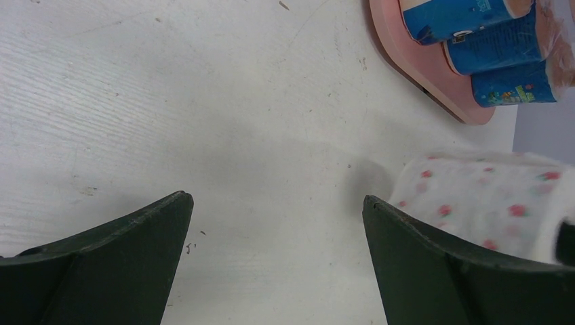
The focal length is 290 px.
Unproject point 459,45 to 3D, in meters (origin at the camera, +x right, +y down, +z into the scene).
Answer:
(0.238, -0.167, 0.399)

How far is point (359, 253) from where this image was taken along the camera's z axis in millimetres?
365

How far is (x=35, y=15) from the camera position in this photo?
17.3 cm

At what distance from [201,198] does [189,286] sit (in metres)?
0.072

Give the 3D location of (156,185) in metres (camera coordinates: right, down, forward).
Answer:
(-0.097, 0.014, 0.218)

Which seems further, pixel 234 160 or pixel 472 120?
pixel 472 120

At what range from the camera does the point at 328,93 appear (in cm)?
32.3

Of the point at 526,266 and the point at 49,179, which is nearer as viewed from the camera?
the point at 526,266

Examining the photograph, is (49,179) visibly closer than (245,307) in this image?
Yes

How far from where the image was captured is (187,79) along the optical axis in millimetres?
230

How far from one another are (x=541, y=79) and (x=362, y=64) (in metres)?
0.273

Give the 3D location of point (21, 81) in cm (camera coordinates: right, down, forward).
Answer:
(-15.5, -5.0, 17.0)

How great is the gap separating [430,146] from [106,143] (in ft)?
1.454

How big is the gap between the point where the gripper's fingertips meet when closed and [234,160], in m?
0.116

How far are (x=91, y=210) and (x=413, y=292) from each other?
0.652 feet

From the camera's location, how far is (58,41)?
0.591ft

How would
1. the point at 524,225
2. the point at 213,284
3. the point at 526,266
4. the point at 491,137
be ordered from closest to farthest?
the point at 526,266
the point at 524,225
the point at 213,284
the point at 491,137

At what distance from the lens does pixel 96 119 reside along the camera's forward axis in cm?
19.4

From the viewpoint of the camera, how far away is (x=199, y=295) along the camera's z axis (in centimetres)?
24.1

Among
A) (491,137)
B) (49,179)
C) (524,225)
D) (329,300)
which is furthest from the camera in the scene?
(491,137)

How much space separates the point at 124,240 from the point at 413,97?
0.434m

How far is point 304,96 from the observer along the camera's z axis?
0.303m

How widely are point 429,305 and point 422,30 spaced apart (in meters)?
0.362

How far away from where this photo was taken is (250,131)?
0.872ft

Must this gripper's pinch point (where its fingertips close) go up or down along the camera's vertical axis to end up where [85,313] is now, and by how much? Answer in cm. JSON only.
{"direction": "down", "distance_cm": 2.0}

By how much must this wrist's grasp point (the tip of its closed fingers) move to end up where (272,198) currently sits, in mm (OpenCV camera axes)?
(-7, 14, 133)

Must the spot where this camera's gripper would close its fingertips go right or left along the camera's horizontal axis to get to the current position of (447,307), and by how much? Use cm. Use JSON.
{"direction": "right", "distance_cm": 4.5}
